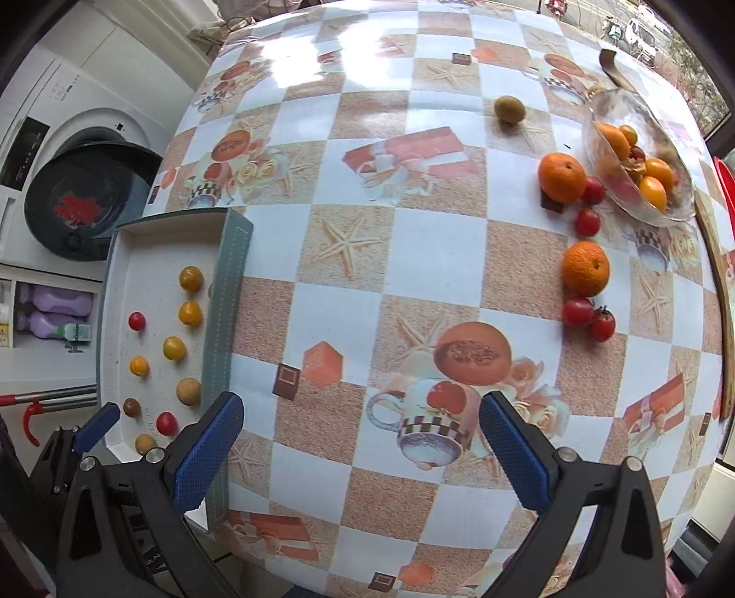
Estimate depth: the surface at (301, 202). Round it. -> approx. 21 centimetres
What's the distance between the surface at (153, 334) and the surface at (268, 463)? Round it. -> approx. 18 centimetres
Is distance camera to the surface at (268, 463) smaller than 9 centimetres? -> no
